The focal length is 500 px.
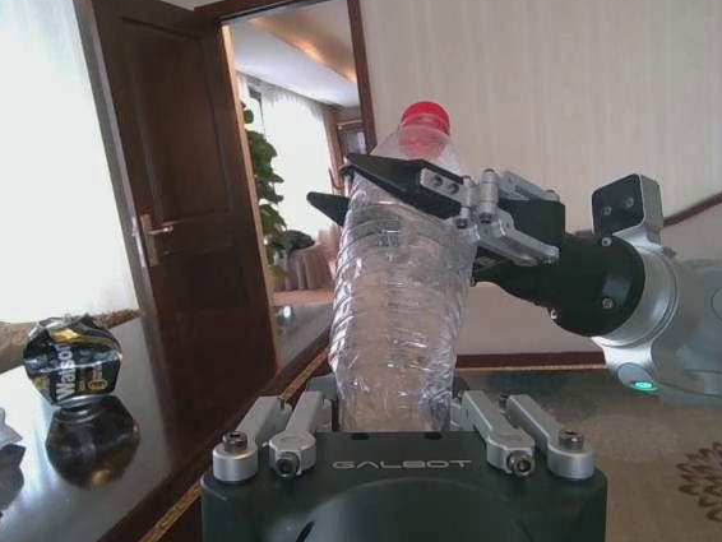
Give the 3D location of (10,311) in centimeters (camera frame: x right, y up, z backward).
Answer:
(-185.8, -21.7, -265.4)

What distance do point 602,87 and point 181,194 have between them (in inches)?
81.33

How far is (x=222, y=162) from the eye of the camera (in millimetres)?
2746

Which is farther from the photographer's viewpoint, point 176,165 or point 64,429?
point 176,165

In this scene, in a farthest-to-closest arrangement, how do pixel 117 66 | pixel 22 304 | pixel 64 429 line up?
pixel 22 304 > pixel 117 66 > pixel 64 429

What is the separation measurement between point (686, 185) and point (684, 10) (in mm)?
761

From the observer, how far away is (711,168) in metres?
2.300

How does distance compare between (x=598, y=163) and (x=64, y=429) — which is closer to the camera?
(x=64, y=429)

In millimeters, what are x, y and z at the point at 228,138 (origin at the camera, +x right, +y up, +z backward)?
(-728, 737, -2794)

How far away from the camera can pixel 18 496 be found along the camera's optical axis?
1.298 feet

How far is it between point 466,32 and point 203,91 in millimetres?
1361

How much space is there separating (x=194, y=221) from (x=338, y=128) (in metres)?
2.495

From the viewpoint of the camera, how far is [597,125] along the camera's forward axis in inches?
93.31

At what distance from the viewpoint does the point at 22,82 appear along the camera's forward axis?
2256mm

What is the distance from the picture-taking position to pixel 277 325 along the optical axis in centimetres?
78.3

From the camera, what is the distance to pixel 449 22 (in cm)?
243.4

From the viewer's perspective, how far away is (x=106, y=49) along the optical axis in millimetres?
2113

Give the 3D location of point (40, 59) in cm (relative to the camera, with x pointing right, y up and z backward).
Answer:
(-141.5, 93.6, -220.9)

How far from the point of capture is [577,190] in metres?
2.456

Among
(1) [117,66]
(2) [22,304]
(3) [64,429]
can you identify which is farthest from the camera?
(2) [22,304]

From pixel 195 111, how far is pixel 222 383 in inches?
89.62

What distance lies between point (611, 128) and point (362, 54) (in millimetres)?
1267
